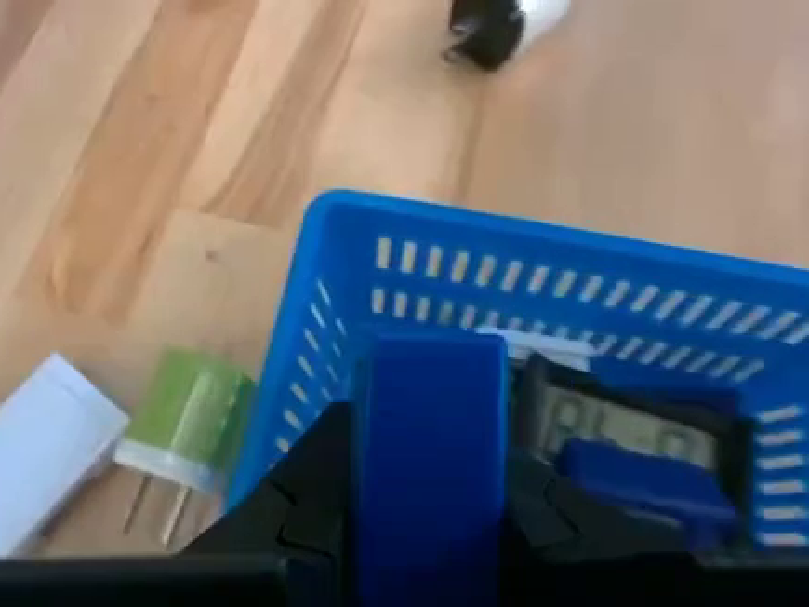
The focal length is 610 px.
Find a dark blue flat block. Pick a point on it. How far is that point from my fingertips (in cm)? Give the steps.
Where the fingertips would meet: pixel (402, 433), depth ≈ 10.9 cm
Dark blue flat block: pixel (432, 447), depth ≈ 6.8 cm
Forward = object depth - fingertip depth = 6.8 - 10.9 = -4.1 cm
Right of the fingertips ≈ -0.1 cm
Down from the fingertips ≈ -0.5 cm
Distance = √(forward² + right² + down²) = √((-4.1)² + (-0.1)² + (-0.5)²) = 4.1 cm
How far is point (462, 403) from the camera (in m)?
0.068
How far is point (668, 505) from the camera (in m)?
0.128
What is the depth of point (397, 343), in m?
0.068
